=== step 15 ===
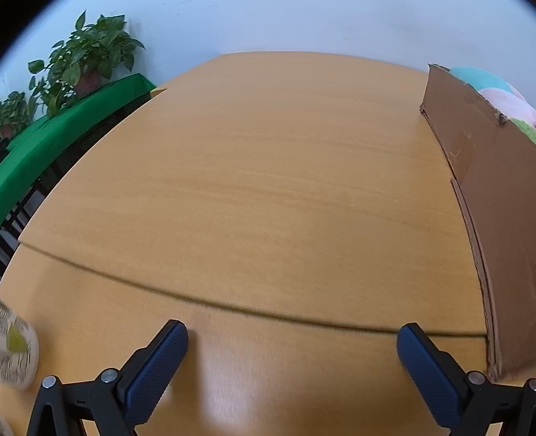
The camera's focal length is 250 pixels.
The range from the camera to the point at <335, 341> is 10.5 centimetres.
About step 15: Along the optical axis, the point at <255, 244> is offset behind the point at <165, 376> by 7.0 centimetres.
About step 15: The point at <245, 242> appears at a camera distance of 14.9 centimetres.
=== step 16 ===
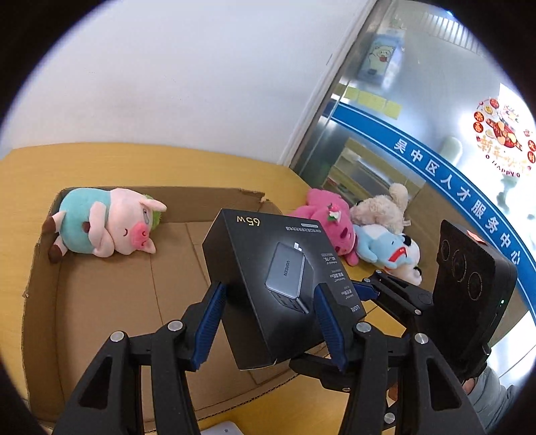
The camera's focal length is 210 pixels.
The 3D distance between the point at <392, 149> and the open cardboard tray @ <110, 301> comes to 93.1 centimetres.
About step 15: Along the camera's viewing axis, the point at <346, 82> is 37.9 centimetres out.
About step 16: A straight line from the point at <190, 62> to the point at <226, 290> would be 74.7 centimetres long.
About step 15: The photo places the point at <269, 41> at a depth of 64.0 centimetres.
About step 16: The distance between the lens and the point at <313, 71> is 69.4 centimetres.
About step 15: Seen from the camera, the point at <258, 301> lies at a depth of 12.3 centimetres.
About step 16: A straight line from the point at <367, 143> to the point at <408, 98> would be 28.9 centimetres long.
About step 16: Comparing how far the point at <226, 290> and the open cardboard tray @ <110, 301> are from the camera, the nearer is the point at <226, 290>.
